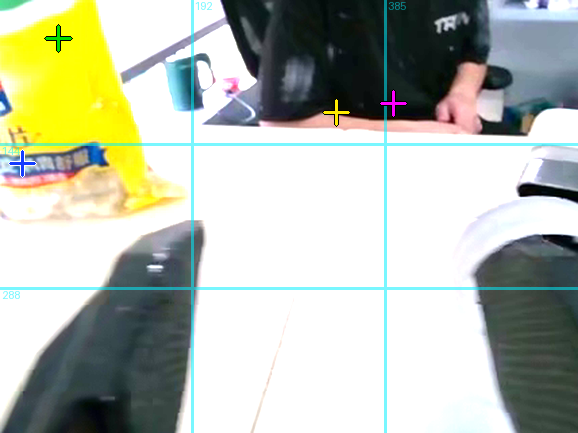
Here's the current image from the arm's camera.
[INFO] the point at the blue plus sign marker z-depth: 18 in
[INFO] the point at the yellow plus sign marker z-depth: 37 in
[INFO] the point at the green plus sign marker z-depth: 17 in
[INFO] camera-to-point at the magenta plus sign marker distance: 36 in
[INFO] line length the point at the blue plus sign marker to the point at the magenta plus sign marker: 25 in
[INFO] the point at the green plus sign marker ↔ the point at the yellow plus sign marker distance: 22 in
